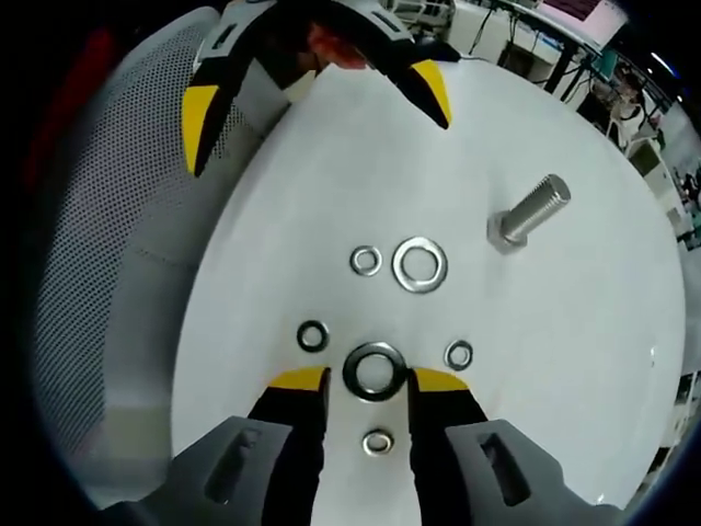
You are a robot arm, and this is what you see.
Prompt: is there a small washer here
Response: Yes.

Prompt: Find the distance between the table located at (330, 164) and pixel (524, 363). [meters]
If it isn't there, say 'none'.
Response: 0.203

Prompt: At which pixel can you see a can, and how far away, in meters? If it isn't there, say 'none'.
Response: none

